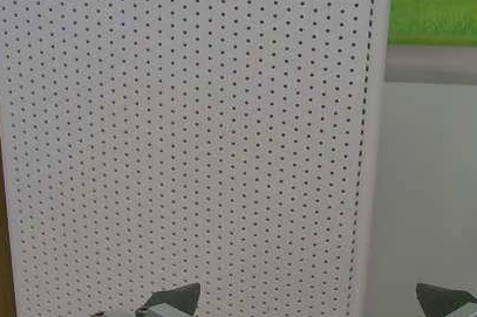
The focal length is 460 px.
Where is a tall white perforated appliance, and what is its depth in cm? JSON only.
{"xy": [191, 45], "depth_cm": 60.4}
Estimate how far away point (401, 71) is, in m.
1.075
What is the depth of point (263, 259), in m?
0.661
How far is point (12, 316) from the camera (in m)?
0.780
